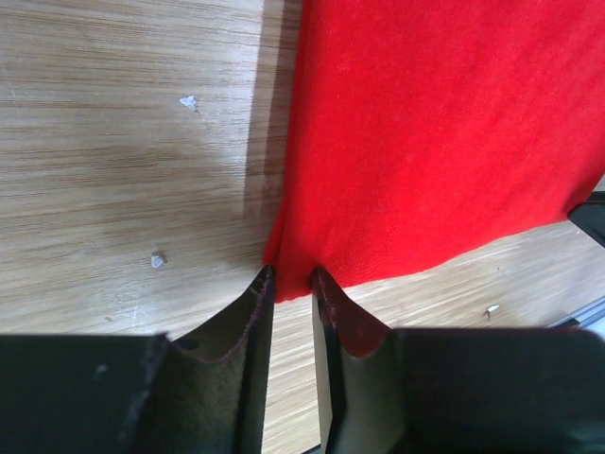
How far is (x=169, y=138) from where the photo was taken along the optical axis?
105mm

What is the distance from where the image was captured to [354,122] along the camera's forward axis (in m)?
0.13

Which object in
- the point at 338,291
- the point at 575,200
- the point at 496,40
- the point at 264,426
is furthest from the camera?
the point at 575,200

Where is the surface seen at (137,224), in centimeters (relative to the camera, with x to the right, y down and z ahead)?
(-5.1, -0.1, 11.4)

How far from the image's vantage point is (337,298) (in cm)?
10.7

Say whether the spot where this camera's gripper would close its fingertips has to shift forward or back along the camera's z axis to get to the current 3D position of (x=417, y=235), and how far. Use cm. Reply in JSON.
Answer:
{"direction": "forward", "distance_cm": 2.9}

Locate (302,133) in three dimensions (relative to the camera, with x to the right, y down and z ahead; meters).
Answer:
(0.000, -0.031, 0.121)

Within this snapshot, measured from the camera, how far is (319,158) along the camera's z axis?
0.13 meters

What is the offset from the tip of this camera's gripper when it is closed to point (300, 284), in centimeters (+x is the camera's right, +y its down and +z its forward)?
(0.2, 0.5, 0.6)

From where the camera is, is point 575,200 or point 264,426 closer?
point 264,426

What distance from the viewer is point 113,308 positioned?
12.6cm

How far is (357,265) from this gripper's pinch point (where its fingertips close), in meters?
0.03

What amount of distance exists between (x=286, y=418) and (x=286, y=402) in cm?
1.9

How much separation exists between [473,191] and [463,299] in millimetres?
126

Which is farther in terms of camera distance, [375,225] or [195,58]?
[375,225]

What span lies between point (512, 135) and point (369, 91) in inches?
3.71

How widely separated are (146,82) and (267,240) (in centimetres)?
7.1

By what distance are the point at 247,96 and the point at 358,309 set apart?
0.07 m

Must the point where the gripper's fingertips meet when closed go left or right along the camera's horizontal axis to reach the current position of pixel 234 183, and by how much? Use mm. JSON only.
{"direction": "left", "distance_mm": 19}

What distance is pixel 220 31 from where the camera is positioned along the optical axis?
0.10 metres

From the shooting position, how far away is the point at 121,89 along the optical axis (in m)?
0.09

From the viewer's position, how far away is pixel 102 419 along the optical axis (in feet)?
0.10

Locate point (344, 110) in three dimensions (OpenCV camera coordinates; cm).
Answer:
(1.4, -3.9, 12.3)

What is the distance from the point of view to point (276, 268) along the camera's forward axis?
5.83 inches

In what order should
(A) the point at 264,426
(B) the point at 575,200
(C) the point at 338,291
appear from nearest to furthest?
1. (A) the point at 264,426
2. (C) the point at 338,291
3. (B) the point at 575,200

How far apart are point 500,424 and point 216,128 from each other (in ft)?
0.34

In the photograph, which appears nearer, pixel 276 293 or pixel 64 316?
pixel 64 316
